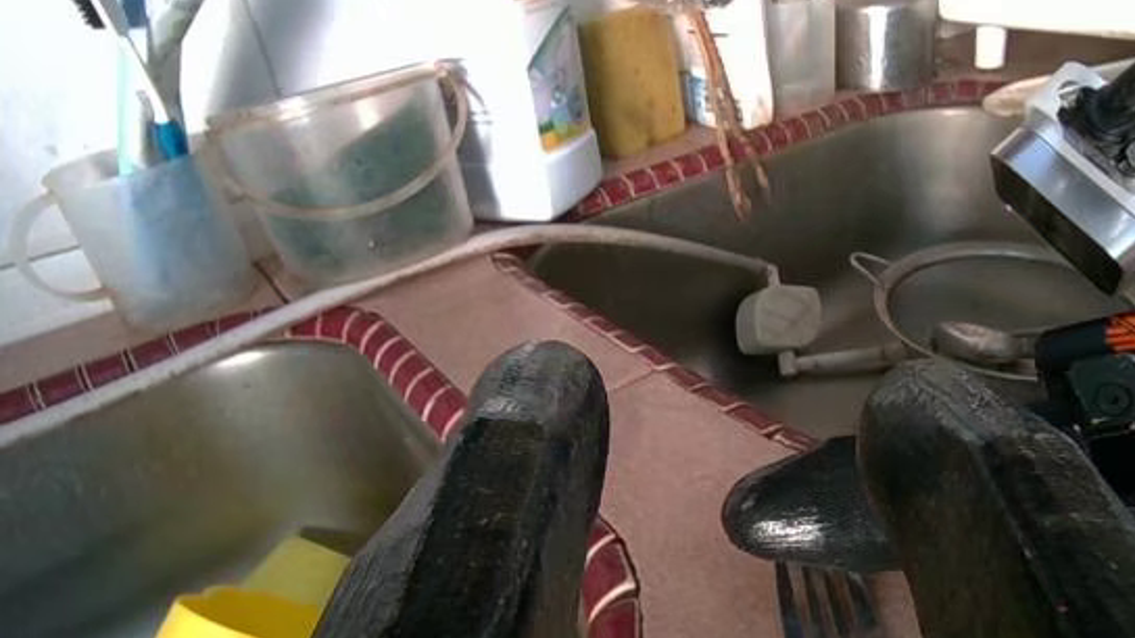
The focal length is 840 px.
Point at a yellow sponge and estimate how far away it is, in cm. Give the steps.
Position in the image: (629, 48)
Edges: (621, 12), (645, 147)
Span in the image = sqrt((645 - 621)^2 + (147 - 12)^2) = 137 px
Real span: about 8.9 cm
Distance = focal length * real span / span in the image = 840 * 8.9 / 137 = 54.6 cm
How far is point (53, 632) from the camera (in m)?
0.40
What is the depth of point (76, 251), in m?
0.43
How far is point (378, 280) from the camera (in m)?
0.41
